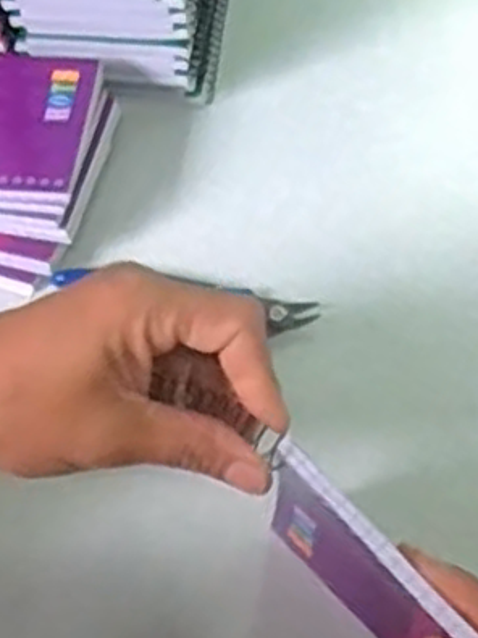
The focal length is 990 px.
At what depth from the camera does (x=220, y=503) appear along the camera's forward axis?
15.85 inches

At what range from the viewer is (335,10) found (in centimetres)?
53.1

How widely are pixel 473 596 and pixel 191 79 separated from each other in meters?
0.302

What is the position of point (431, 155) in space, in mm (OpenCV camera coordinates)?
(97, -82, 487)

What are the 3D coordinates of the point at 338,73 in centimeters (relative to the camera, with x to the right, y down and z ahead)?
(5.3, -13.0, 51.4)

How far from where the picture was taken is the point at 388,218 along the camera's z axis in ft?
1.545

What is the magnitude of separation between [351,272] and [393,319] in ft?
0.103

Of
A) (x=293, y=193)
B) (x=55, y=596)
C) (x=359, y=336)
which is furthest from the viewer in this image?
(x=293, y=193)

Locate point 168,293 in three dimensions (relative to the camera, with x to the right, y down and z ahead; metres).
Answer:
(-0.022, -0.009, 0.317)

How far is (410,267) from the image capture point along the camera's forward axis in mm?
456

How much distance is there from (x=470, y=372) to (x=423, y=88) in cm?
16.4

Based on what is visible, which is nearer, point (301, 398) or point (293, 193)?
point (301, 398)

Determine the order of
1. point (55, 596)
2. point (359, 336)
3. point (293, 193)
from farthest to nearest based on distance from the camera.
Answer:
point (293, 193)
point (359, 336)
point (55, 596)

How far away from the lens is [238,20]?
528 millimetres

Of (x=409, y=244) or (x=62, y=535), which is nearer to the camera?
(x=62, y=535)

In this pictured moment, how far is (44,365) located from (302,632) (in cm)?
14.8

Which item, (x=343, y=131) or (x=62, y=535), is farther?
(x=343, y=131)

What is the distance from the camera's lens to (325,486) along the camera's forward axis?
330 mm

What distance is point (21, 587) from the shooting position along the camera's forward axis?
0.398 metres

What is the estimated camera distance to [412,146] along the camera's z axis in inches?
19.34

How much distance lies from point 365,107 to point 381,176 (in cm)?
4.4

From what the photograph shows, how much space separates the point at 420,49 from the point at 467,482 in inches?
9.43

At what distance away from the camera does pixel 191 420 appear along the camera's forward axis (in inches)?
12.95
